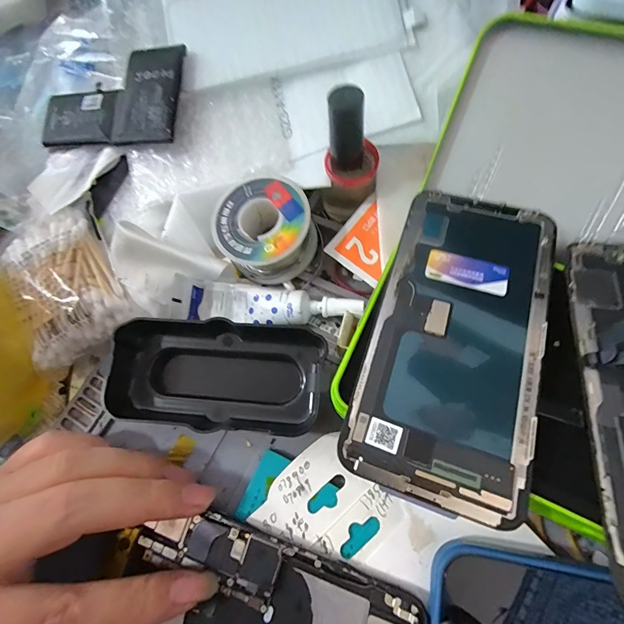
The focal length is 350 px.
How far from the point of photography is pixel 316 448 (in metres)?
0.174

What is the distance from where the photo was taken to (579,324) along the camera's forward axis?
0.480ft

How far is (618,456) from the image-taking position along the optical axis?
4.91 inches

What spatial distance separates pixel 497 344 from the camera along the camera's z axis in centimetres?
14.6

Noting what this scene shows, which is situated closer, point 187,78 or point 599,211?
point 599,211

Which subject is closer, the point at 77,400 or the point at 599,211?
the point at 599,211

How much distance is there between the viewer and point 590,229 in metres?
0.169

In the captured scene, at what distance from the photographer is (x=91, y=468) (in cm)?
15.1

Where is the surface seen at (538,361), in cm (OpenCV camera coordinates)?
(9.1, 2.0, 14.1)

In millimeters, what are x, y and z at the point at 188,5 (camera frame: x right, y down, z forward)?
(-77, -192, 218)

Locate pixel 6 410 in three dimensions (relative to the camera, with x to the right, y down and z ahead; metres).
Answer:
(-0.173, 0.056, 0.198)

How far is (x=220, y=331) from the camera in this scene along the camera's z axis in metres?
0.188

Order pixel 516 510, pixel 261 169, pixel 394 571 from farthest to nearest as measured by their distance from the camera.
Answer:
pixel 261 169
pixel 394 571
pixel 516 510

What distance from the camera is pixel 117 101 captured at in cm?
21.4

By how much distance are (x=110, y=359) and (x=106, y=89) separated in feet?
0.565

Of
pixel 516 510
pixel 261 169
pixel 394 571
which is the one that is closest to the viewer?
pixel 516 510

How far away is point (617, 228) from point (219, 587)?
24.7 cm

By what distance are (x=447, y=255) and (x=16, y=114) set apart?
29.8 centimetres

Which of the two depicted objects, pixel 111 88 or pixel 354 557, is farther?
pixel 111 88

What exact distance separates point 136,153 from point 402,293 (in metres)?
0.178

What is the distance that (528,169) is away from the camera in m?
0.175

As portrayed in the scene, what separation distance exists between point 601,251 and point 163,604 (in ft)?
0.792

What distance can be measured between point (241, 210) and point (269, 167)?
31mm
